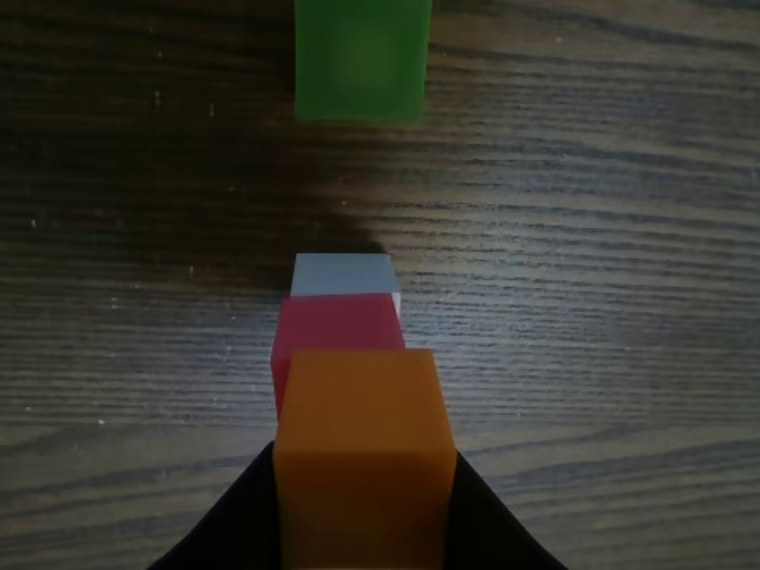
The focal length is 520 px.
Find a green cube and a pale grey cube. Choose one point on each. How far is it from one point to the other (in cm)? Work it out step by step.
Green cube: at (364, 57), depth ≈ 9.9 cm
Pale grey cube: at (344, 276), depth ≈ 13.0 cm
Gap in the image plane ≈ 4.2 cm
Depth gap = 13.0 - 9.9 = 3.1 cm
Straight-line distance = √(gap in the image plane² + depth gap²) = √(4.2² + 3.1²) = 5.2 cm
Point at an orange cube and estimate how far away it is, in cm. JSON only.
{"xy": [364, 452], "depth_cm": 7.5}
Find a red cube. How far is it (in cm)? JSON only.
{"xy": [333, 330], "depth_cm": 10.7}
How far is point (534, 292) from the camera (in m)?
0.15
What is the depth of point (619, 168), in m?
0.14
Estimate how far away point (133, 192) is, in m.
0.13
